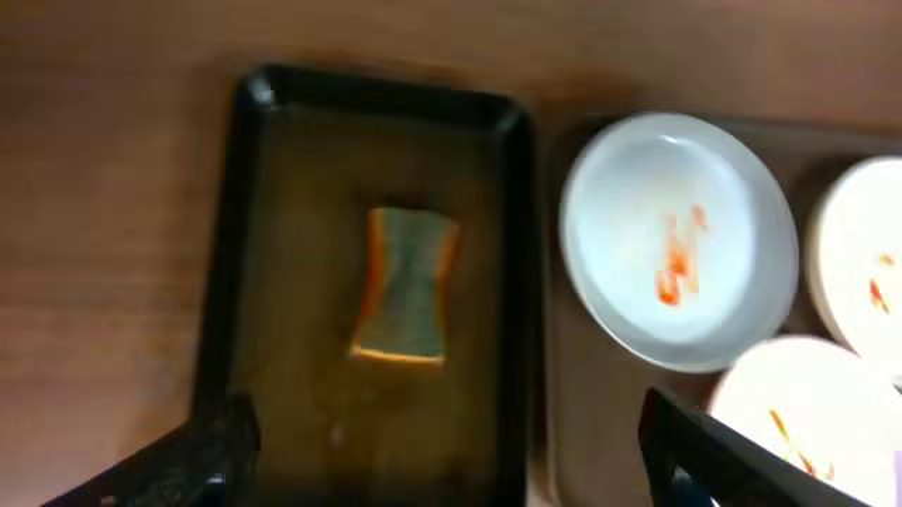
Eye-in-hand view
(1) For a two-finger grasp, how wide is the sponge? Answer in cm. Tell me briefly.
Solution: About 5.1 cm.
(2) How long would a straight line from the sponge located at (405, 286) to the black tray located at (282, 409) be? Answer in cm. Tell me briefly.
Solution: ~10.5 cm
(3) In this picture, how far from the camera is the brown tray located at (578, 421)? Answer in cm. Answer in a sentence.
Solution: It's 31.0 cm away.
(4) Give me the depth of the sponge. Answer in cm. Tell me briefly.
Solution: Roughly 27.9 cm from the viewpoint.
